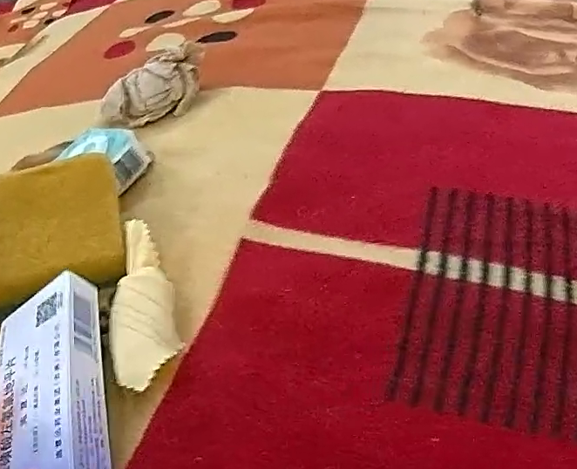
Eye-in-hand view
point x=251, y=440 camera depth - 174 mm
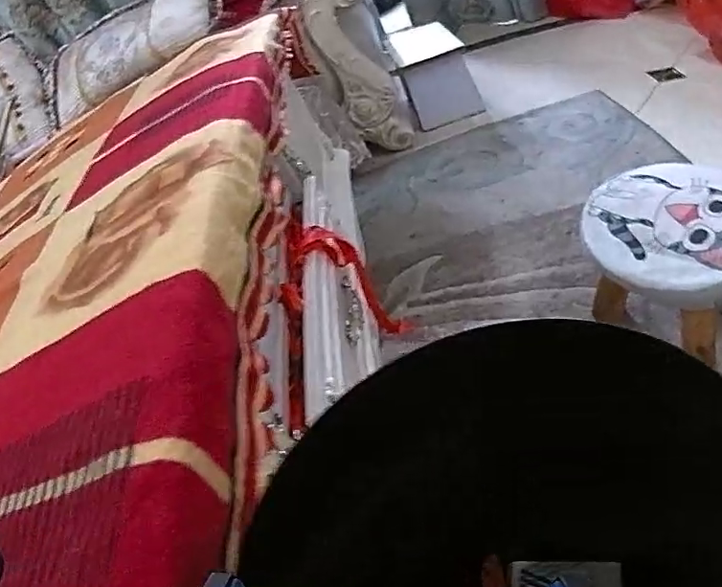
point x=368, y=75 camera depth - 1353 mm
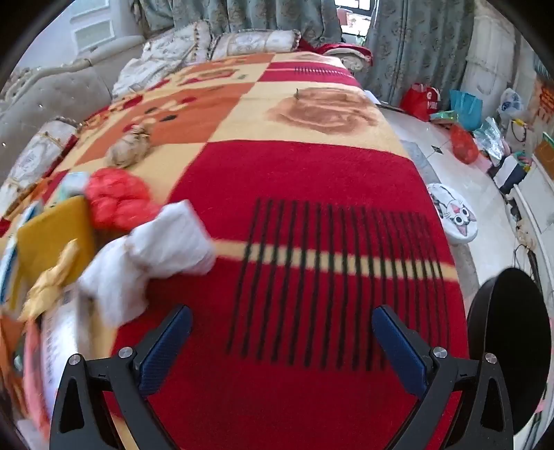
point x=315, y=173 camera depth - 175 mm
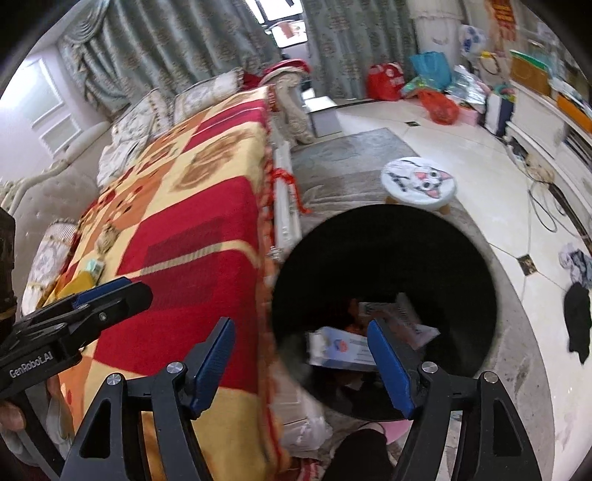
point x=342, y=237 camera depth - 248 mm
